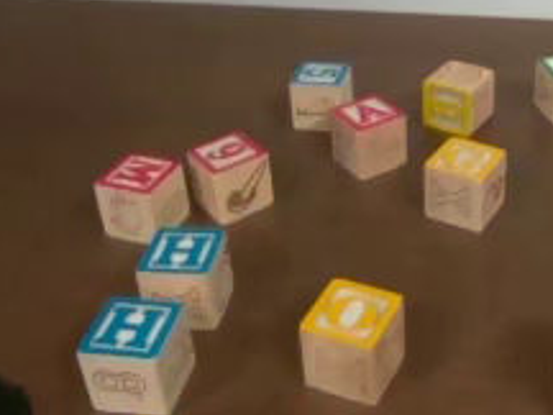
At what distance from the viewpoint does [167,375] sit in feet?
1.07

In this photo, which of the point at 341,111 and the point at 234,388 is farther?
the point at 341,111

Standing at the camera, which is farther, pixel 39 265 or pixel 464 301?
pixel 39 265

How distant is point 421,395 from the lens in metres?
0.32

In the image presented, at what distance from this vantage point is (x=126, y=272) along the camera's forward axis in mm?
404

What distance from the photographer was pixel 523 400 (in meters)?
0.31

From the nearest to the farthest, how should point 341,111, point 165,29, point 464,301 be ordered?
point 464,301 < point 341,111 < point 165,29

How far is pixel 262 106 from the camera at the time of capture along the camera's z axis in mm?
519

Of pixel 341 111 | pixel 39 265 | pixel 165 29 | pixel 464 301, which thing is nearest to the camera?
pixel 464 301

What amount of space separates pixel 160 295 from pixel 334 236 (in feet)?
0.30

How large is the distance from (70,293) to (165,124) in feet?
0.48

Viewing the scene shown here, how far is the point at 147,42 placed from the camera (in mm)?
615

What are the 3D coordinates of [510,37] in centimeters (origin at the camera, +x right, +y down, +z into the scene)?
(16.5, -12.0, 56.5)

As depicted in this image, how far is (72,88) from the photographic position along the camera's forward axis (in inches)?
22.17

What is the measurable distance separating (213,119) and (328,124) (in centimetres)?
7.2

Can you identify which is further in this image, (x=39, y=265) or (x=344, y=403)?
(x=39, y=265)

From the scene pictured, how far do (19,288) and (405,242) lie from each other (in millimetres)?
175

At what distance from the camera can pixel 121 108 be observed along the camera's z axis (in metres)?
0.53

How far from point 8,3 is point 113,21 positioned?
10.3cm

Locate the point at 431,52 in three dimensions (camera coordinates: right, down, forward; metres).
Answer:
(0.106, -0.106, 0.558)

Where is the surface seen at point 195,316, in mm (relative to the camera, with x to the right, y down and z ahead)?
(-31, 44, 361)

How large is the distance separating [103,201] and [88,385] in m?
0.11

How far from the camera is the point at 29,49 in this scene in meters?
0.62
